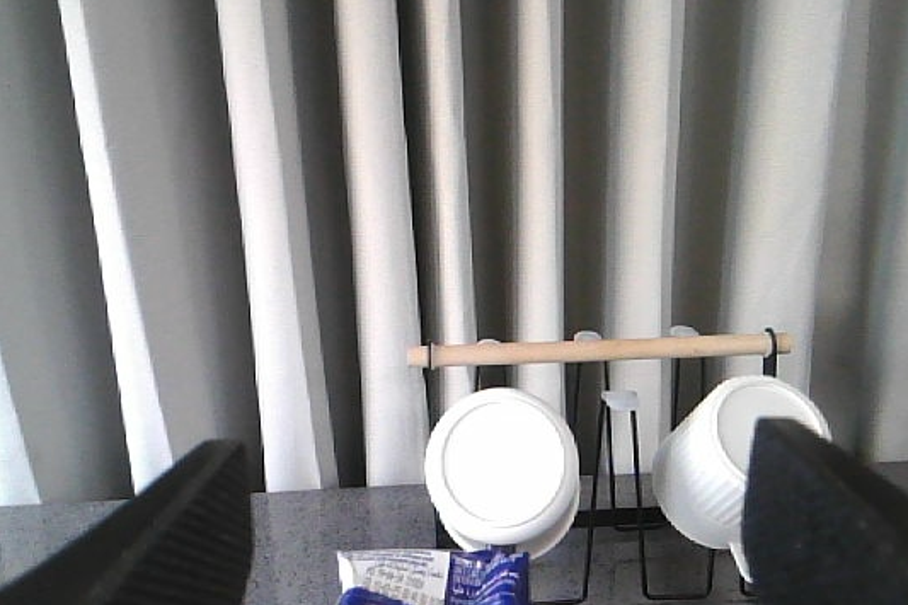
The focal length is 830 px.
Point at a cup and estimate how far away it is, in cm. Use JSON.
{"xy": [702, 464], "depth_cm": 47.7}
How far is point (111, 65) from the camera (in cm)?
58.9
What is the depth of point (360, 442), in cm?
71.6
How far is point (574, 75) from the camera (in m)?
0.624
